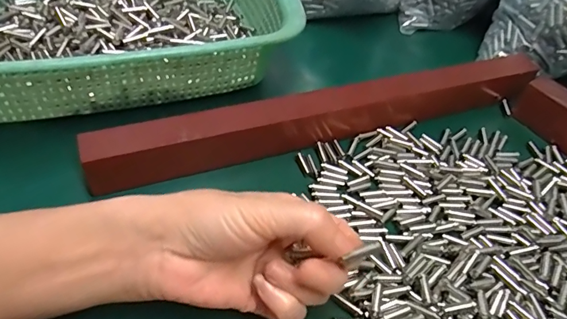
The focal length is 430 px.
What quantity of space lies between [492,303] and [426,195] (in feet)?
0.284

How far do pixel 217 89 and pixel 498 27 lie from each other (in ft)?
0.975

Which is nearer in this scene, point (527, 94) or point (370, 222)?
point (370, 222)

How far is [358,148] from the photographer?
35.8 cm

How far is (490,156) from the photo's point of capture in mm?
364

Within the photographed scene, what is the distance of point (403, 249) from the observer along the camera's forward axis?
296mm

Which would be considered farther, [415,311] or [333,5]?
[333,5]

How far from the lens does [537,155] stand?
0.372 meters

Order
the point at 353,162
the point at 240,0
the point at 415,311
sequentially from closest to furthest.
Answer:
the point at 415,311, the point at 353,162, the point at 240,0

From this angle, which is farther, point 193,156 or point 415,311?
point 193,156

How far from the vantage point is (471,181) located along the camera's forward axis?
13.47 inches

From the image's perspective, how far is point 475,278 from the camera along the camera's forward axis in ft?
0.918

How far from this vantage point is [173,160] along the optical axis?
30.4 cm

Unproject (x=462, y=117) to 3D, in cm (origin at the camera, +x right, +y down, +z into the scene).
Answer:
(16.4, -3.8, 39.7)

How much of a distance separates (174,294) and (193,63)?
0.596 ft

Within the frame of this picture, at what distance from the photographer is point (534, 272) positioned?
290mm

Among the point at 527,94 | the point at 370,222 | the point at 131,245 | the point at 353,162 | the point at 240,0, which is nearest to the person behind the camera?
the point at 131,245

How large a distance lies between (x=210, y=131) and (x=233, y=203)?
0.105 m

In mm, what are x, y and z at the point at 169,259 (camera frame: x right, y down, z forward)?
(-55, 48, 208)

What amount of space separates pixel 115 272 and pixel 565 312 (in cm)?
27.1

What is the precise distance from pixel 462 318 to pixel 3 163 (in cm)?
35.8

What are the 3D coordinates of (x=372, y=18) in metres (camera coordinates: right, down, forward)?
(0.104, -0.164, 0.505)

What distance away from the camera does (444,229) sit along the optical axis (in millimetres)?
306
